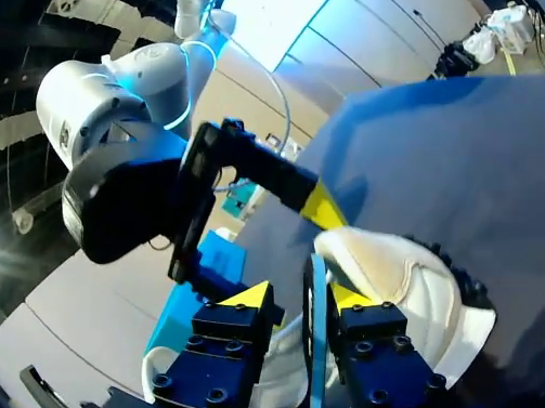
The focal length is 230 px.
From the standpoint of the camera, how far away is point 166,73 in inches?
8.63

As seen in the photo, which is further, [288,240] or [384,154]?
[288,240]

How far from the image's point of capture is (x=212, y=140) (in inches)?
4.86

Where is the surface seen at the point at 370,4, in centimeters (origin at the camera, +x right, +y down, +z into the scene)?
(79.9, -178.1, 131.3)

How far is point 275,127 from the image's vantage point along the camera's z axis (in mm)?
2069

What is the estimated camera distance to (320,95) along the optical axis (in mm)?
1856

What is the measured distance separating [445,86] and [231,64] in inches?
78.93

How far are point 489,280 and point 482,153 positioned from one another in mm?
133

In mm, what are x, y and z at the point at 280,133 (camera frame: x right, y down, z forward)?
(63, -663, 2094)

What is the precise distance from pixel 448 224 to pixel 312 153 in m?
0.626

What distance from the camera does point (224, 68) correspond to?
183.1 cm

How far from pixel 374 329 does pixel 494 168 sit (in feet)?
0.630

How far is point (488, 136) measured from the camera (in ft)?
0.490

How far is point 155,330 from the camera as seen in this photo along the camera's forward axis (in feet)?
1.841

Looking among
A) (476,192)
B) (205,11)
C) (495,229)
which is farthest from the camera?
(205,11)

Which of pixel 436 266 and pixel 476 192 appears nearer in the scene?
pixel 436 266

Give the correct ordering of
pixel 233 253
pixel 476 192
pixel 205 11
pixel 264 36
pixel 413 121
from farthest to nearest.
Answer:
pixel 264 36, pixel 233 253, pixel 205 11, pixel 413 121, pixel 476 192

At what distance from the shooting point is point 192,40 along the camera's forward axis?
378mm

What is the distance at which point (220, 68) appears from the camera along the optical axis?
1835mm

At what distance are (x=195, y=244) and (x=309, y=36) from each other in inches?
81.06

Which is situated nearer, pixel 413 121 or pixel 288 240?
pixel 413 121

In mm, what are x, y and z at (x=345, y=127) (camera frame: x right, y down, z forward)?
(206, -222, 610)

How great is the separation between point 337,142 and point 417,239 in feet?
1.470
